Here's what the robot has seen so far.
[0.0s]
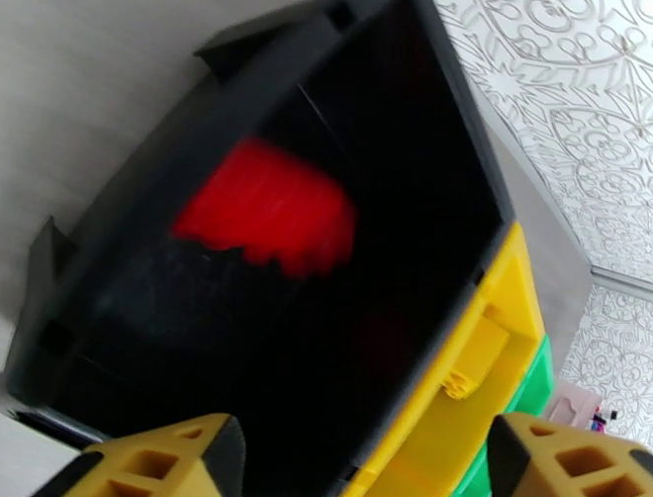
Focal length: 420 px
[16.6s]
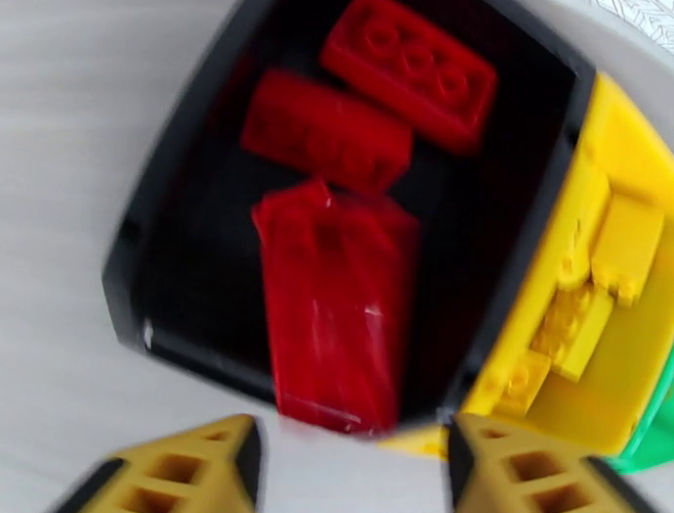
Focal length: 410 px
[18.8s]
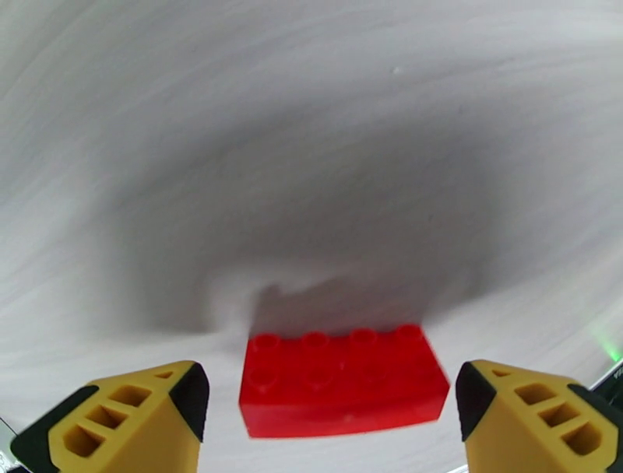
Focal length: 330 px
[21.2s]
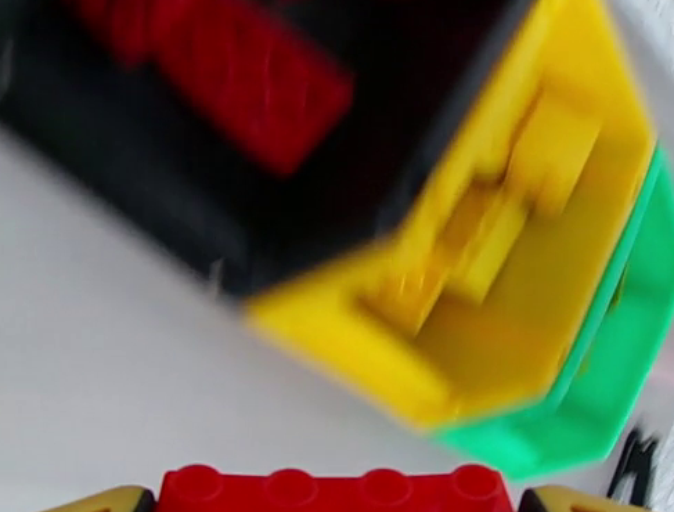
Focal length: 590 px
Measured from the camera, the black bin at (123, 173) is 15 centimetres away.
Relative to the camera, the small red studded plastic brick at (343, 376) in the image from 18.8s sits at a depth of 9 centimetres.
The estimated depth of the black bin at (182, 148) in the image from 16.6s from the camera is 10 centimetres.
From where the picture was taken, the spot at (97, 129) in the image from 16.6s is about 16 centimetres away.
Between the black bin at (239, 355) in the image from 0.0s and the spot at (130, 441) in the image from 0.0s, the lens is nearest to the spot at (130, 441) in the image from 0.0s.
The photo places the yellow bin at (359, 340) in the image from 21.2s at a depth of 21 centimetres.
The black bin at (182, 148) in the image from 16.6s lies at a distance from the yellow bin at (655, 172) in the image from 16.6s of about 19 centimetres.
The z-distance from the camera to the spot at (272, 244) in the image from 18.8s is 9 centimetres.
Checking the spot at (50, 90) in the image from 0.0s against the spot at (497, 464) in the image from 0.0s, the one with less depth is the spot at (497, 464) in the image from 0.0s.
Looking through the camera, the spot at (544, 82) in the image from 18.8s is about 8 centimetres away.
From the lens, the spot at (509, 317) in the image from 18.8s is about 11 centimetres away.
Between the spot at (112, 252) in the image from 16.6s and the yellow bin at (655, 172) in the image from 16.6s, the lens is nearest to the spot at (112, 252) in the image from 16.6s.
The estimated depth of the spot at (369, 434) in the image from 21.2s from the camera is 29 centimetres.
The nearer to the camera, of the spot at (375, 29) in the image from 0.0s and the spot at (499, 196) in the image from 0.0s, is the spot at (375, 29) in the image from 0.0s.
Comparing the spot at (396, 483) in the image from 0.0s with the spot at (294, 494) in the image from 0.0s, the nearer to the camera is the spot at (294, 494) in the image from 0.0s.
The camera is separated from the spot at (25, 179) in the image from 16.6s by 15 centimetres.
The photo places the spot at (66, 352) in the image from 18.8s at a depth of 10 centimetres.
